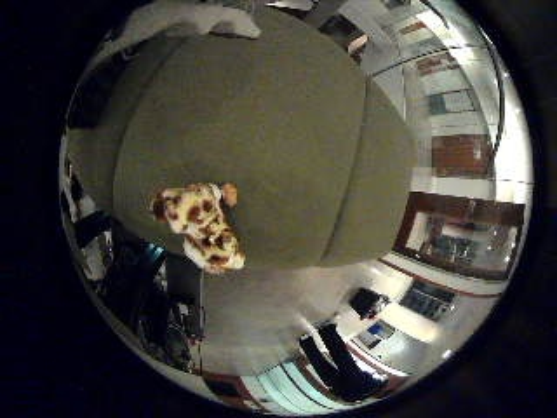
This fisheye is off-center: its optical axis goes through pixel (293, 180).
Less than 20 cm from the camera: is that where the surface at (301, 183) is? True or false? False
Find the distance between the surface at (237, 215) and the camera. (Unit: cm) The distance from the camera to the surface at (237, 215) is 23.1 cm.
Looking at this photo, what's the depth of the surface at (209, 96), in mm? Relative to the camera, the surface at (209, 96) sits at a depth of 190 mm.
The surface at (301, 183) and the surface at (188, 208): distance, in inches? From the surface at (301, 183) to the surface at (188, 208) it is 8.5 in.
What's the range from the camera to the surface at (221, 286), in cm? The estimated depth of the surface at (221, 286) from the camera is 62.0 cm.
